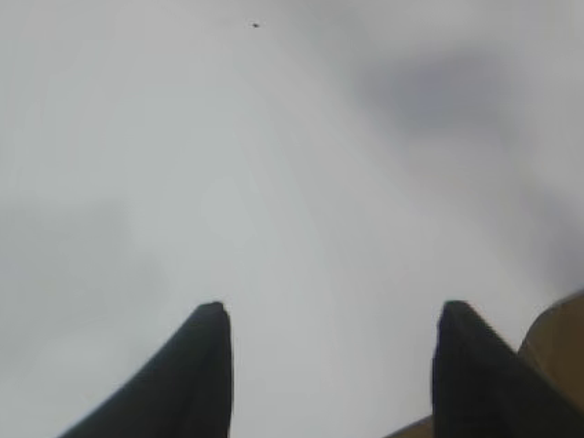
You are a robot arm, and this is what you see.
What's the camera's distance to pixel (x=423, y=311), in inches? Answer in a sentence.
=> Along the camera's viewing axis, pixel (x=423, y=311) is 16 in out.
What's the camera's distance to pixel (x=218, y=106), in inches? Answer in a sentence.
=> Along the camera's viewing axis, pixel (x=218, y=106) is 18 in out.
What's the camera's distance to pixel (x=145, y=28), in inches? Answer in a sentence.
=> Along the camera's viewing axis, pixel (x=145, y=28) is 19 in out.
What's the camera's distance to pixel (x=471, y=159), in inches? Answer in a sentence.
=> Along the camera's viewing axis, pixel (x=471, y=159) is 17 in out.
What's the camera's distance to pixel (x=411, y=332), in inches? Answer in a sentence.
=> Along the camera's viewing axis, pixel (x=411, y=332) is 16 in out.
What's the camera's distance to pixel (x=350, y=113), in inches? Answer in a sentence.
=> Along the camera's viewing axis, pixel (x=350, y=113) is 18 in out.
